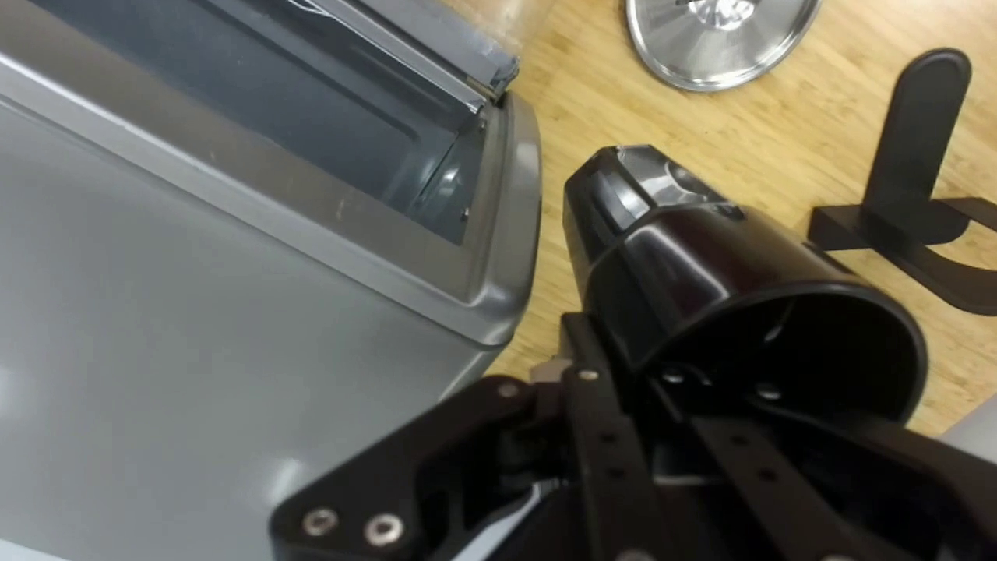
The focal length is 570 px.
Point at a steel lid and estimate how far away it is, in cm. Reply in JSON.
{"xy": [711, 44], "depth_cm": 36.3}
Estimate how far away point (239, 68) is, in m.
0.34
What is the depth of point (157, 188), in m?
0.16
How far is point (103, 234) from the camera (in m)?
0.16
